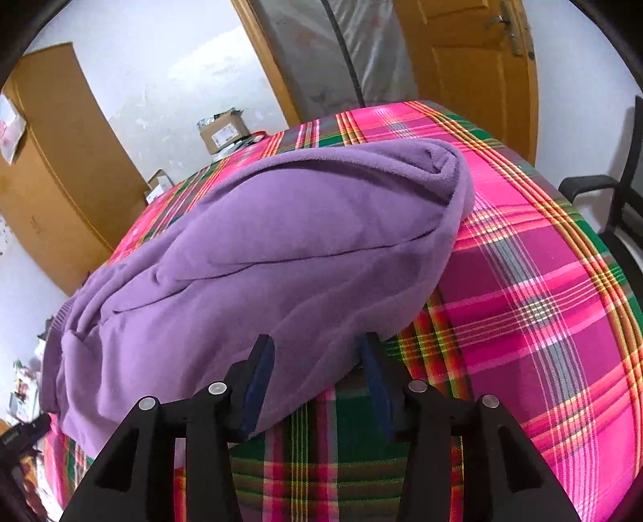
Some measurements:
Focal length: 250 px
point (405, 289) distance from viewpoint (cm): 13.4
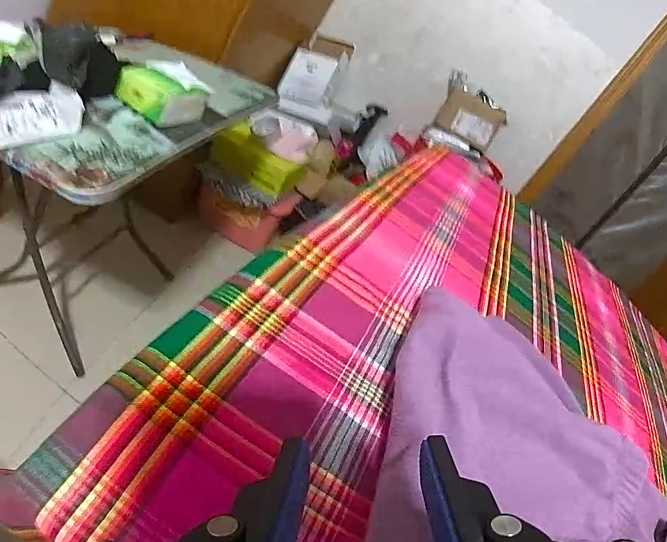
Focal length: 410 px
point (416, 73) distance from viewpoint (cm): 132.5
